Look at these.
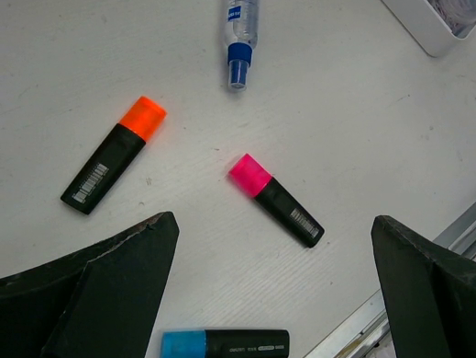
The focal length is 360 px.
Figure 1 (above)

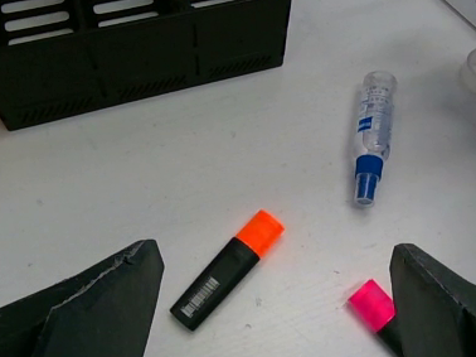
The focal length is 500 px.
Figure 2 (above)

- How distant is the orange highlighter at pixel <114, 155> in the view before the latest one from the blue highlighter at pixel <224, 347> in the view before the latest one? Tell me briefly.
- 17.4 cm
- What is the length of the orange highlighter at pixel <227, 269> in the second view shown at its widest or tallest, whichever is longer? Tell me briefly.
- around 10.5 cm
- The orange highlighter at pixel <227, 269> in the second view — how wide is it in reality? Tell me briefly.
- Roughly 2.5 cm.
